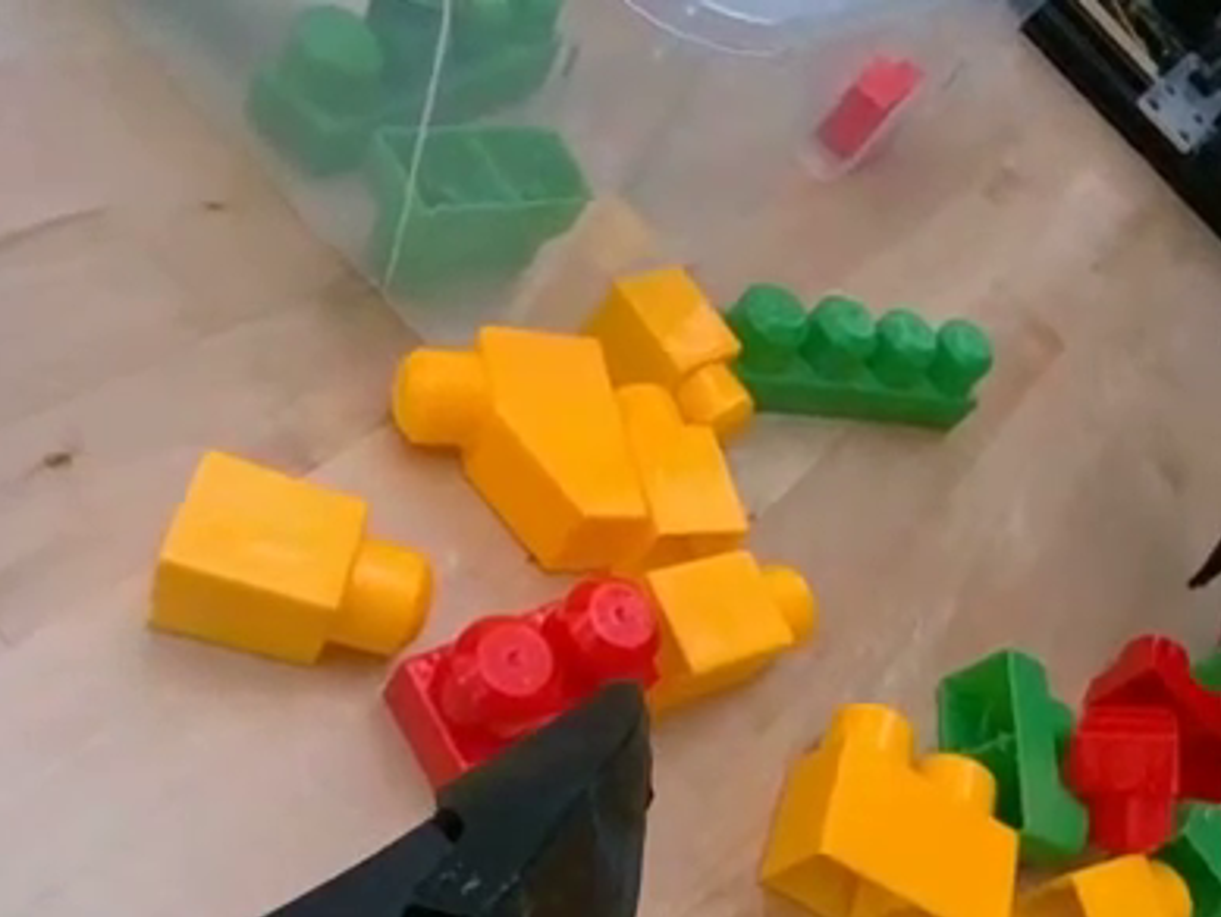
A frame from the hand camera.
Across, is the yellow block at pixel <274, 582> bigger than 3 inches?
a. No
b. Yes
a.
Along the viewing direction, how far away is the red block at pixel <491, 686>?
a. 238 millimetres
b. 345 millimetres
a.
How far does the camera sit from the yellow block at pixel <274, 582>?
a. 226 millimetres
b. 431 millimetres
a.
